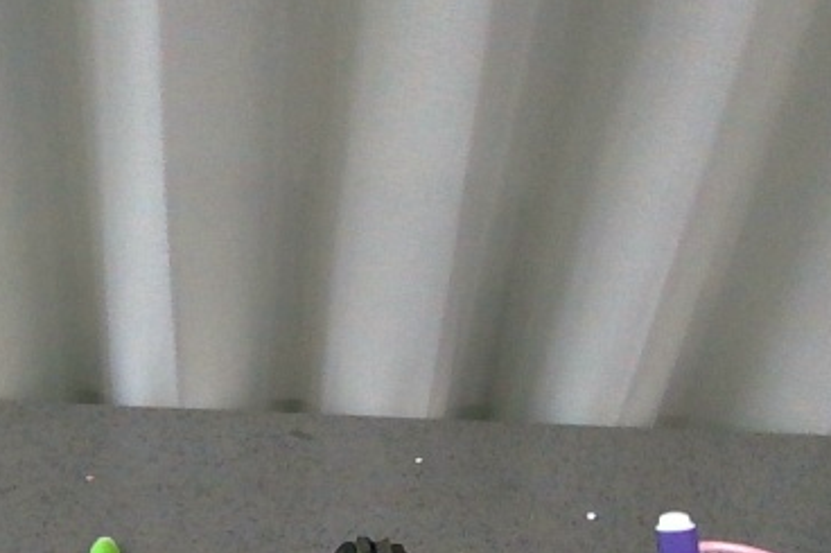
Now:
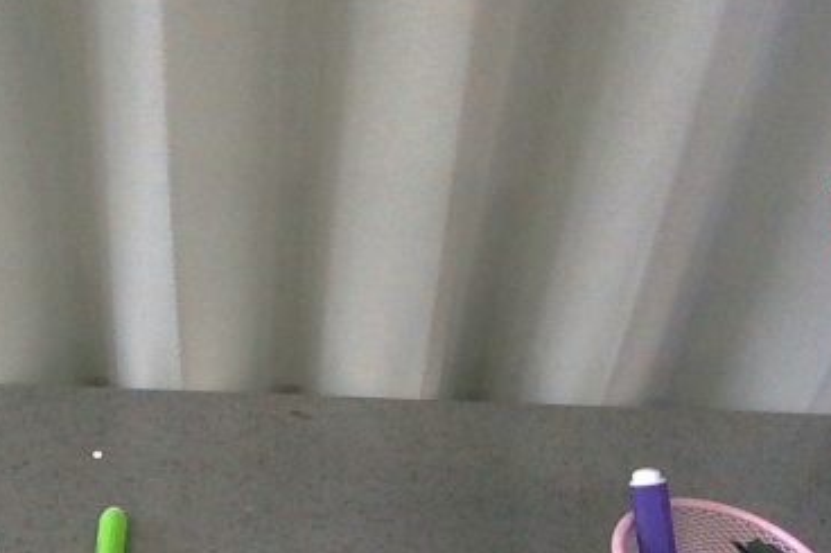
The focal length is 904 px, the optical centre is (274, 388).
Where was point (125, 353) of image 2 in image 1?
[119, 367]
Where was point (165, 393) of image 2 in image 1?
[161, 411]
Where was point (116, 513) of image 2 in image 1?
[107, 543]
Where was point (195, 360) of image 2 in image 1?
[192, 375]
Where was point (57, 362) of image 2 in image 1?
[49, 376]
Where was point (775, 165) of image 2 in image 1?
[801, 177]
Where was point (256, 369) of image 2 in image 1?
[256, 385]
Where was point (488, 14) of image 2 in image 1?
[504, 18]
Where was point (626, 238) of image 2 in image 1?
[645, 253]
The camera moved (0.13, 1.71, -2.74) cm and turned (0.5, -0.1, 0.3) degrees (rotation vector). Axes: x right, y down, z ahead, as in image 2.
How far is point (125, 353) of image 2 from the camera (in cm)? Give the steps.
Same point in image 1: (119, 367)
Lens distortion: small
Without the rotation = (119, 367) rotated by (-0.5, 0.1, -0.3) degrees = (121, 376)
Disparity in y = 376 - 353 = 23 px
Pixels from centre = 376 - 388 = -12 px
Depth = (focal length * move down - pixels from centre * move ahead) / disparity = (904 * 1.71 - (-12) * (-2.74)) / 23 = (1545.84 - 32.88) / 23 = 1512.96 / 23 = 65.8 cm
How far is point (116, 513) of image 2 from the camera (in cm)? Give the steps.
Same point in image 1: (107, 543)
Lens distortion: small
Without the rotation = (107, 543) rotated by (-0.5, 0.1, -0.3) degrees = (109, 552)
Disparity in y = 552 - 513 = 39 px
Pixels from centre = 552 - 388 = 164 px
Depth = (focal length * move down - pixels from centre * move ahead) / disparity = (904 * 1.71 - 164 * (-2.74)) / 39 = (1545.84 - (-449.36)) / 39 = 1995.2 / 39 = 51.2 cm
